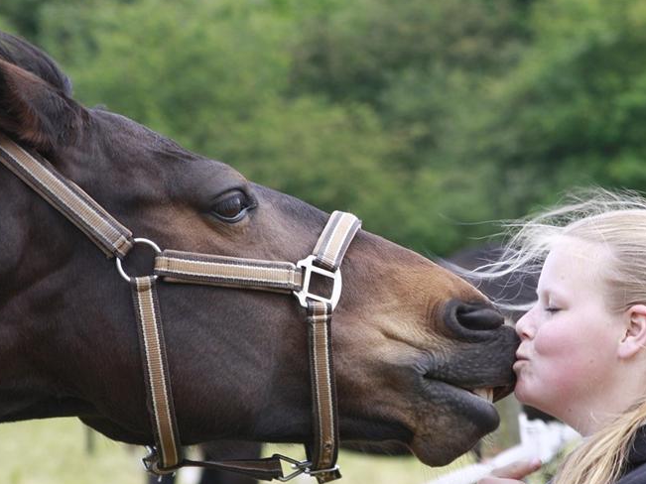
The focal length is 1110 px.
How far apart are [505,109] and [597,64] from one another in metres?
2.47

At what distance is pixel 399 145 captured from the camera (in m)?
26.9

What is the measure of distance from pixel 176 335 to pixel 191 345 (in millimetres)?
32

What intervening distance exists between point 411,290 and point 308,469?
15.6 inches

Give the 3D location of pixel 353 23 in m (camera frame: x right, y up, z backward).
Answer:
(0.90, 6.40, -33.00)

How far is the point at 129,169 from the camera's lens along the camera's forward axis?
205cm

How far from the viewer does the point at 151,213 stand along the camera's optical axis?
2037 millimetres

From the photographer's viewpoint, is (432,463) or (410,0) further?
(410,0)

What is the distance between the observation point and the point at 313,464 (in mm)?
2107

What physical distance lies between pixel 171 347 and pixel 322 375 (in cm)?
28

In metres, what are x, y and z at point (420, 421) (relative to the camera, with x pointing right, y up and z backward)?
(0.18, -0.33, -2.07)

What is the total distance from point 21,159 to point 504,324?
3.07 feet

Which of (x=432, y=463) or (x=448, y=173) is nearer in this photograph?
(x=432, y=463)

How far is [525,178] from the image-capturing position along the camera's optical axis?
87.9ft

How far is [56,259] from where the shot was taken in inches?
78.0

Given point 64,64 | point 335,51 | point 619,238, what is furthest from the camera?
point 335,51

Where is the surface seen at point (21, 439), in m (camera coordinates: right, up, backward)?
(-3.03, -1.99, -11.12)

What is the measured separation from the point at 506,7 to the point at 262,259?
35.7 m

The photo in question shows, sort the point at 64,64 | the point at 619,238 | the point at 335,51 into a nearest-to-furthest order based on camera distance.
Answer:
the point at 619,238 < the point at 64,64 < the point at 335,51

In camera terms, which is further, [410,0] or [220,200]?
[410,0]

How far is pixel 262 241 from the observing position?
209 centimetres

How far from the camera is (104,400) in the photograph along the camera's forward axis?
2029mm

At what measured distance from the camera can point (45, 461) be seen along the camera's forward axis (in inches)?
392
